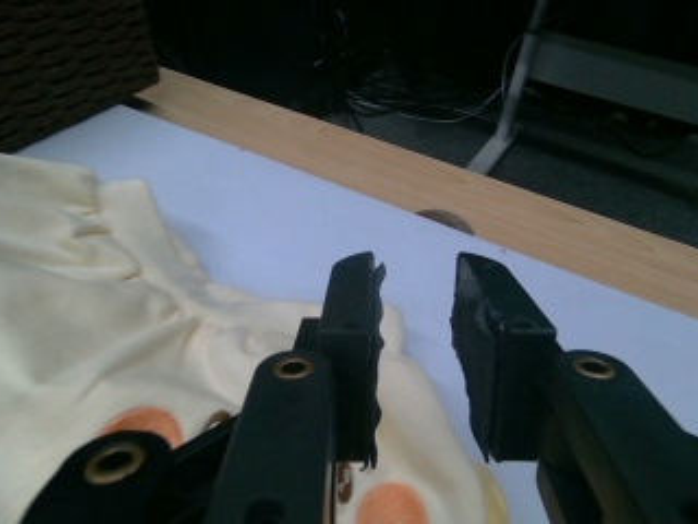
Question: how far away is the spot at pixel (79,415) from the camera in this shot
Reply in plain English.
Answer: About 17.9 centimetres.

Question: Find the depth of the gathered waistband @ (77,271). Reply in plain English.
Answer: Around 23.4 centimetres.

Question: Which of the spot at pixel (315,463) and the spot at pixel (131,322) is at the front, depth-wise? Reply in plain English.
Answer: It's the spot at pixel (315,463).

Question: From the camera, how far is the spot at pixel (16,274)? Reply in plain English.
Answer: 20.5 centimetres from the camera.

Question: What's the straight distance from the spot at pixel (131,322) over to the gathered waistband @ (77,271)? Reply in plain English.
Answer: Looks like 4.6 centimetres.

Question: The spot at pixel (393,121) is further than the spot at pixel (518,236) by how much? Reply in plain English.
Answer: I'd say 136.2 centimetres.

